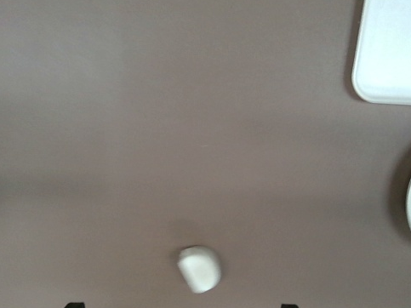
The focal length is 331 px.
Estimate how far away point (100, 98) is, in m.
0.434
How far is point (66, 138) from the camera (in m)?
0.449
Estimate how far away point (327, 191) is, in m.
0.475
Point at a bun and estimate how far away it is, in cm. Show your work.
Position in the image: (199, 269)
Edges: (191, 247), (211, 289)
Size in the image = √((211 − 191)² + (289 − 247)²) = 47 px
Real size ≈ 6.8 cm
Distance from the camera = focal length × real size / size in the image = 331 × 6.8 / 47 = 47.9 cm
